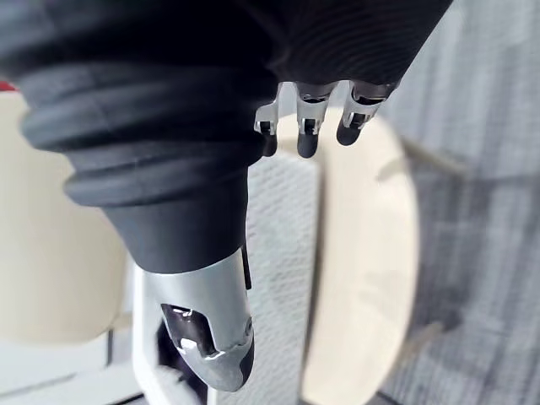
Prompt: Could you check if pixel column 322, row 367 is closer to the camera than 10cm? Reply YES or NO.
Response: NO.

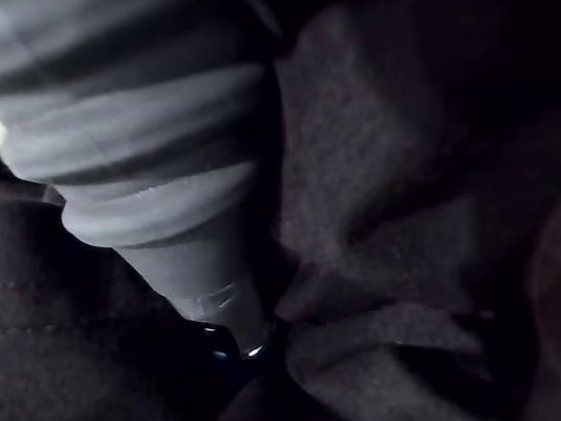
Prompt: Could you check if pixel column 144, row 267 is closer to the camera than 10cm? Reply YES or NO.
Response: YES.

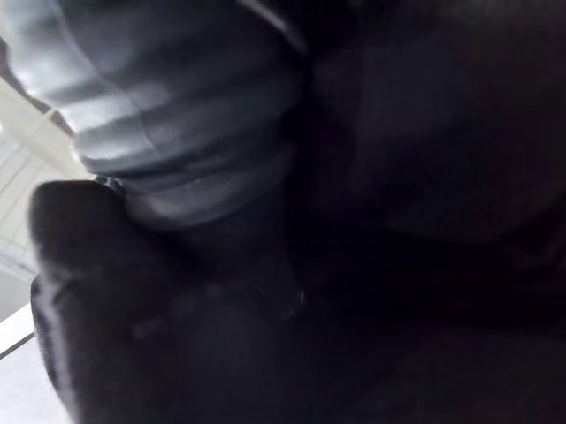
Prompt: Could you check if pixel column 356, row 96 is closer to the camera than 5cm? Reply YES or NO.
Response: NO.

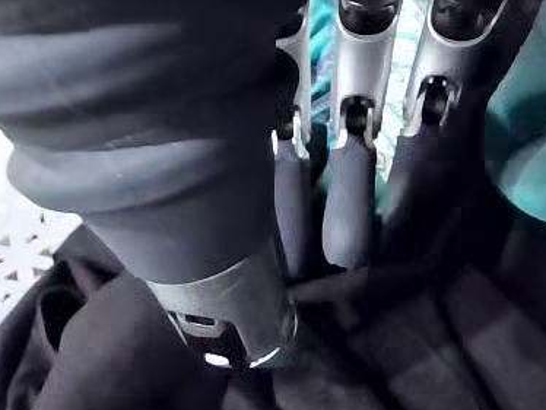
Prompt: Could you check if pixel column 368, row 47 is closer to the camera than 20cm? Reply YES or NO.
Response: YES.

